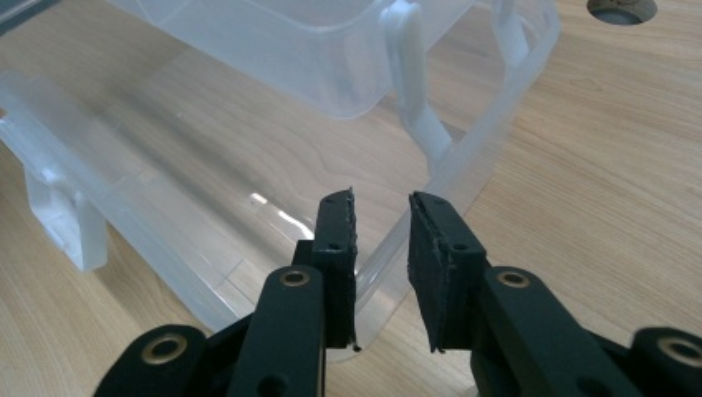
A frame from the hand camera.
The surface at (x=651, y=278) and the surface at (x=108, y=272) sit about 12.6 in from each other.
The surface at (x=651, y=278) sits 7.3 in from the camera.
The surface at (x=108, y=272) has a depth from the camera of 9.2 in.
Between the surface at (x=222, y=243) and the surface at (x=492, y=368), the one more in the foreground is the surface at (x=492, y=368).
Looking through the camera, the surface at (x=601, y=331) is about 7.0 in away.
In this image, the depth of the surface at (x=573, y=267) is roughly 7.6 in.
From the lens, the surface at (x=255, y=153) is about 10.5 in away.
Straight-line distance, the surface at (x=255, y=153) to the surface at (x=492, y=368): 9.1 in.
